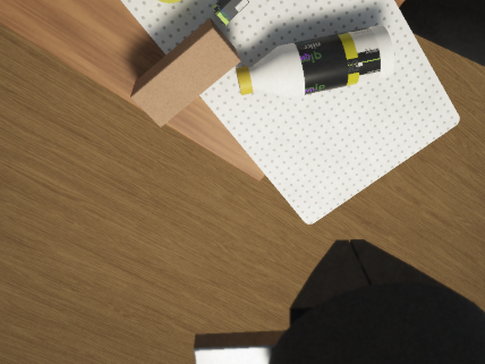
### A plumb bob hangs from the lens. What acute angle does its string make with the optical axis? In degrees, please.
roughly 28°

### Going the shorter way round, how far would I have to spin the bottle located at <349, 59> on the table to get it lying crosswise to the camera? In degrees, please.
roughly 11°

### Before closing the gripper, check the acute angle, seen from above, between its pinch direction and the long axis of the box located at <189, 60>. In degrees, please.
roughly 37°

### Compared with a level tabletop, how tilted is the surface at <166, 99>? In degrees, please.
roughly 0°

